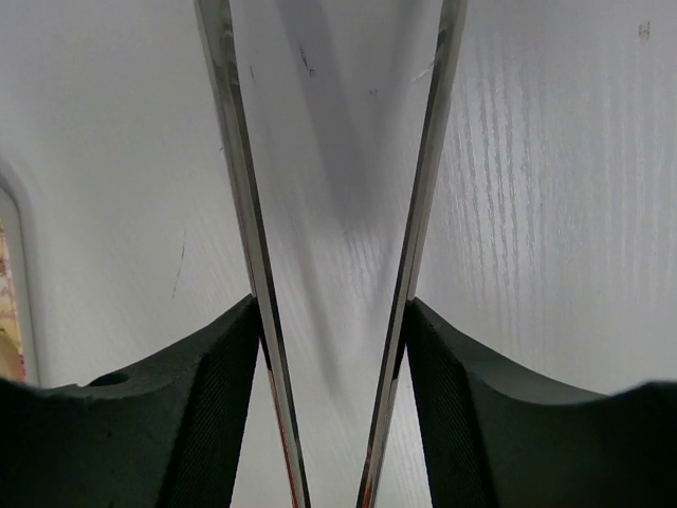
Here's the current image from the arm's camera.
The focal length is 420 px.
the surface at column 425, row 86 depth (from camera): 0.149m
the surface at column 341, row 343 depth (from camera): 0.202m
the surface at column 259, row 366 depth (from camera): 0.213m
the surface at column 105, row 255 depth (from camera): 0.190m
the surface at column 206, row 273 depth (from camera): 0.190m
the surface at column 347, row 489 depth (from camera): 0.252m
